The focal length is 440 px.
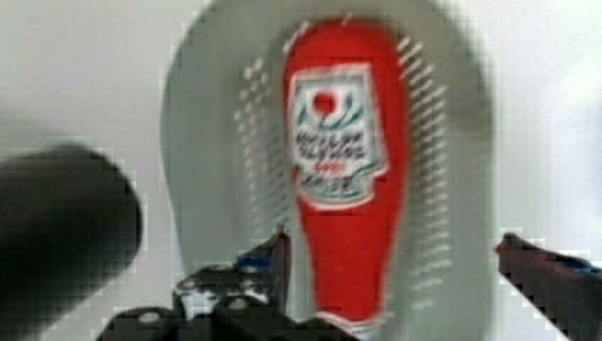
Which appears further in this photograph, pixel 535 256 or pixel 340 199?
pixel 340 199

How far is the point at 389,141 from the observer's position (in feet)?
0.766

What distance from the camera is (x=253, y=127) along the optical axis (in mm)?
264

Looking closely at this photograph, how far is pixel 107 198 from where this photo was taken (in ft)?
0.851

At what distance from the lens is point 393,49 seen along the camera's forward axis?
0.756ft

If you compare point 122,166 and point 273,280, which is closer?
point 273,280

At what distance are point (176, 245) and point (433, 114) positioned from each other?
0.577ft

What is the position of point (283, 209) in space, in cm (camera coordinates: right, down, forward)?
(-1.5, 2.7, 26.5)

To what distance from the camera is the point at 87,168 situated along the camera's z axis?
0.261 metres

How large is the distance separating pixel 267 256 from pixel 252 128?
0.142 meters

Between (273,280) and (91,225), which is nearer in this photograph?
(273,280)

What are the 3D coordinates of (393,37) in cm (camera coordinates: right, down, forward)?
(4.6, -6.8, 23.3)

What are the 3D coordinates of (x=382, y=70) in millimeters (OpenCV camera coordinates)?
(38, -49, 225)

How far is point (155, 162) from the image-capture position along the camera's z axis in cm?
27.2

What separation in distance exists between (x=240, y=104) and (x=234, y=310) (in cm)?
18.0

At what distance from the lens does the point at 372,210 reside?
0.790 feet

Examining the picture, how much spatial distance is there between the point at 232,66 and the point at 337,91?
71 mm

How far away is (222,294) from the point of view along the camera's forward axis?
0.112 m

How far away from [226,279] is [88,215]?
0.535 ft

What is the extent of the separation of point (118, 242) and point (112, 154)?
54 mm

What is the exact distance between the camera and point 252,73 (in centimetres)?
25.8
